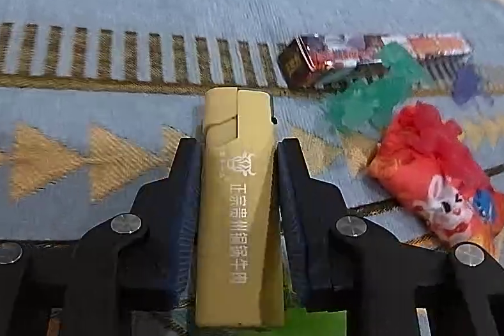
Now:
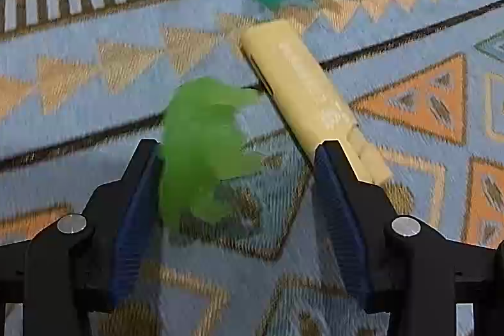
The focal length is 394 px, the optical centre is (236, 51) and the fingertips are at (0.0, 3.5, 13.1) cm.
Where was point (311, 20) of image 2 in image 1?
[373, 152]
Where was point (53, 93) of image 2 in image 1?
[105, 178]
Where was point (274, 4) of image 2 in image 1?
[346, 129]
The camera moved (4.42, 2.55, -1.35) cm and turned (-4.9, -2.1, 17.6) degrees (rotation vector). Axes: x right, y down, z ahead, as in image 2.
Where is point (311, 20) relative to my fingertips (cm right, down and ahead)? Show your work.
Match in image 1: (373, 152)
Lens distortion: too large to triangulate
Estimated depth ≈ 18.6 cm
Right of the camera = (x - centre x) * depth / focal length = (311 - 236) * 18.6 / 394 = 3.5 cm
Down from the camera = (y - centre y) * depth / focal length = (20 - 51) * 18.6 / 394 = -1.5 cm
Offset = (right, down, depth) - fingertips = (3.5, -1.5, 18.6) - (0.0, 3.5, 13.1) = (3.5, -5.0, 5.5) cm
Between the fingers? no
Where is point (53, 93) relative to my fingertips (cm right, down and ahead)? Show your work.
Match in image 1: (105, 178)
Lens distortion: too large to triangulate
Estimated depth ≈ 13.8 cm
Right of the camera ≈ -7.0 cm
Down from the camera ≈ 1.6 cm
Offset = (right, down, depth) - fingertips = (-7.0, 1.6, 13.8) - (0.0, 3.5, 13.1) = (-7.0, -1.9, 0.7) cm
Between the fingers? no
